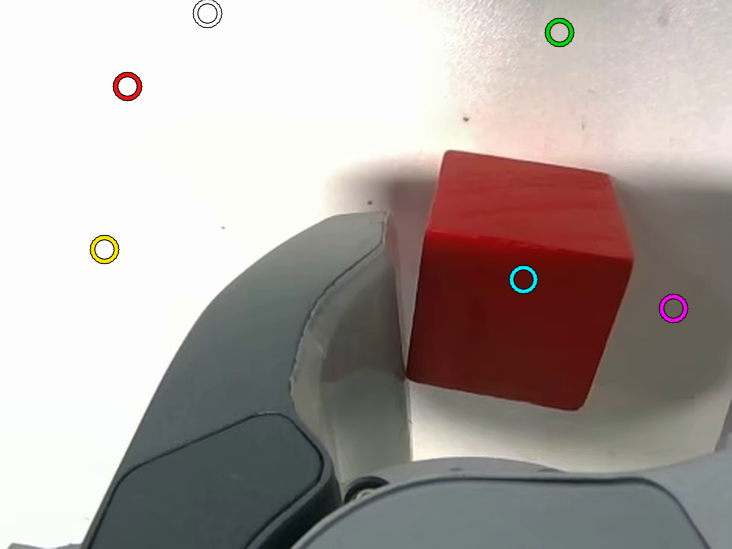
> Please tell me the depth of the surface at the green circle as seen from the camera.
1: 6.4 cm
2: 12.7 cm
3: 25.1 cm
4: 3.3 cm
2: 12.7 cm
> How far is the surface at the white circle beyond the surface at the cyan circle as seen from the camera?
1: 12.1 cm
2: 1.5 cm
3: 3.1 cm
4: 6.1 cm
3: 3.1 cm
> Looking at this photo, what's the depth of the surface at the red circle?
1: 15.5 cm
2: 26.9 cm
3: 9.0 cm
1: 15.5 cm
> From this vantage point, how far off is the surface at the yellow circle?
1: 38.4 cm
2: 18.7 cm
2: 18.7 cm
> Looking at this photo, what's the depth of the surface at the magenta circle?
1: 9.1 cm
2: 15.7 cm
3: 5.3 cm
2: 15.7 cm
